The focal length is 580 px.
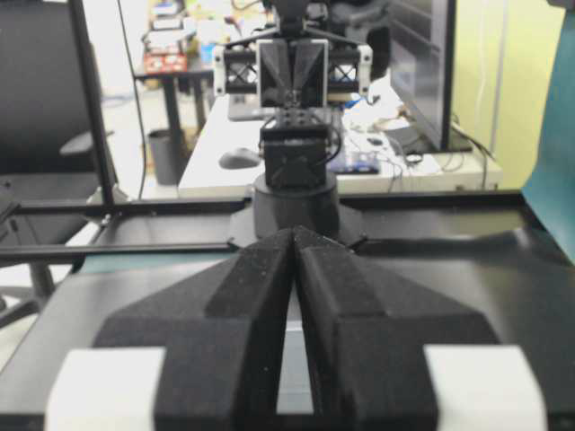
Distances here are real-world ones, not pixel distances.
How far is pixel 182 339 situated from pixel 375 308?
0.030 metres

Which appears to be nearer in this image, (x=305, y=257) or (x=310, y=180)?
(x=305, y=257)

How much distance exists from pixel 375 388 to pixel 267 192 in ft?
2.181

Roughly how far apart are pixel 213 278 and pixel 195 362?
0.093 feet

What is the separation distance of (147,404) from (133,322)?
13 mm

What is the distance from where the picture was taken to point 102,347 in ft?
0.268

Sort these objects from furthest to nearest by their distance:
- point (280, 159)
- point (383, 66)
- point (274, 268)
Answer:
point (383, 66), point (280, 159), point (274, 268)

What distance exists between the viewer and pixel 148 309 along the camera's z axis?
0.292 feet

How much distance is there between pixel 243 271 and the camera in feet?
0.366

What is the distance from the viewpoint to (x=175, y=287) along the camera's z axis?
0.329 ft

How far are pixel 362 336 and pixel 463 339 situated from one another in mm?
14

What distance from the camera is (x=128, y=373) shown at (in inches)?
3.09

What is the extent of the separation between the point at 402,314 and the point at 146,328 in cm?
3.7

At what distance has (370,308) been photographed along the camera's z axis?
0.295 ft

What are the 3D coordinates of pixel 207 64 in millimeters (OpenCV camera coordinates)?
(-301, -635, 2318)

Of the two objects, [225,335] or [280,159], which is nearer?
[225,335]

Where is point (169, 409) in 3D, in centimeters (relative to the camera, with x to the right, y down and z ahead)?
(-1.5, 2.5, 7.7)

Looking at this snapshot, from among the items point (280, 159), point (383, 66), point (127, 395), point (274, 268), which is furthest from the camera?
point (383, 66)

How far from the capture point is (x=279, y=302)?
0.124 meters

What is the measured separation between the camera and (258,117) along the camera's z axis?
151.0 cm

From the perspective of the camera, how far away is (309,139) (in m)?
0.704

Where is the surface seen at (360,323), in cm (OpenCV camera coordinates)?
(1.1, 1.4, 8.4)
